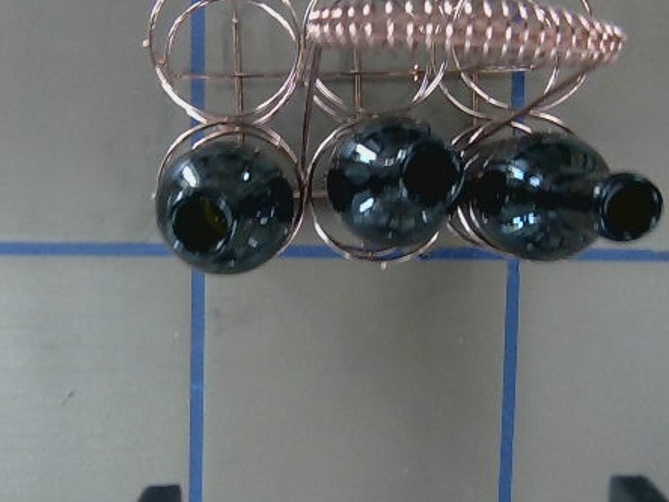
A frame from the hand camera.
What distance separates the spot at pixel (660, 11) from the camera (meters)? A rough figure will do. 0.52 meters
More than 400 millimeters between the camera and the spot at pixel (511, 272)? yes
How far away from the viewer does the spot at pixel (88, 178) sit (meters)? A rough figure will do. 0.51 meters
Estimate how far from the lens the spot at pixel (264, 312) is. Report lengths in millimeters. 525 millimeters
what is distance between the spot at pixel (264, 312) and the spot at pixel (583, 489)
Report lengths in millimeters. 287 millimeters
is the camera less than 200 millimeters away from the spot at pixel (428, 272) no
